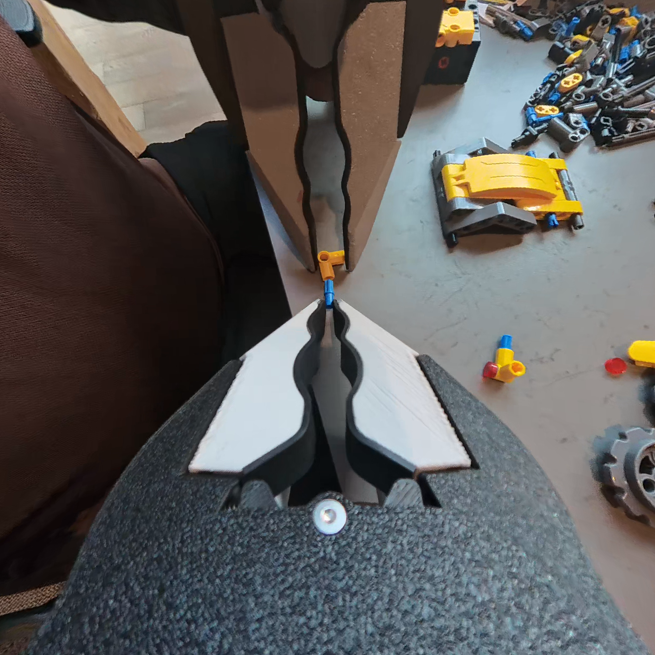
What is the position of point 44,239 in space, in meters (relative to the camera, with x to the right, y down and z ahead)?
(-0.128, -0.040, 0.134)

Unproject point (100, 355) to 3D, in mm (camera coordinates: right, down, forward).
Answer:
(-118, 15, 151)

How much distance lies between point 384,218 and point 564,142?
12.9cm

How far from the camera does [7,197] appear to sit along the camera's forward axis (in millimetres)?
124

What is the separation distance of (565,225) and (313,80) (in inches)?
6.48

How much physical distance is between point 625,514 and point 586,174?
19.1 cm

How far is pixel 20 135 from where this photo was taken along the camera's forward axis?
0.131 m

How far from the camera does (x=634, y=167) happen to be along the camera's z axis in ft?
0.595

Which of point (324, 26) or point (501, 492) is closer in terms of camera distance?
point (501, 492)

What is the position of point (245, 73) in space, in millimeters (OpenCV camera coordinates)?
(-32, -98, 114)

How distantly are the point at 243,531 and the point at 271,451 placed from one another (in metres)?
0.018

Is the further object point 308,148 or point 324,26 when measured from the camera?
point 308,148

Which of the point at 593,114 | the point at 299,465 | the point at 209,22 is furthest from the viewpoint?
the point at 593,114

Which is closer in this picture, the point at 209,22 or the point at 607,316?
the point at 209,22

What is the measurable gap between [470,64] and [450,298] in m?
0.171

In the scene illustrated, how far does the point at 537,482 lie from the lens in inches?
2.35

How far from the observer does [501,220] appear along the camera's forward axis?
6.20 inches

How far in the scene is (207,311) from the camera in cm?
23.5

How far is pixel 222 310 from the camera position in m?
0.254

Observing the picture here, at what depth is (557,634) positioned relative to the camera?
0.038 metres

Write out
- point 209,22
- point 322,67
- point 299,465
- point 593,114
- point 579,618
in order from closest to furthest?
point 579,618, point 299,465, point 209,22, point 322,67, point 593,114

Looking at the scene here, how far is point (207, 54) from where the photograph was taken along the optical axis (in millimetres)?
112

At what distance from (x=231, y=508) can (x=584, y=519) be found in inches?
6.04
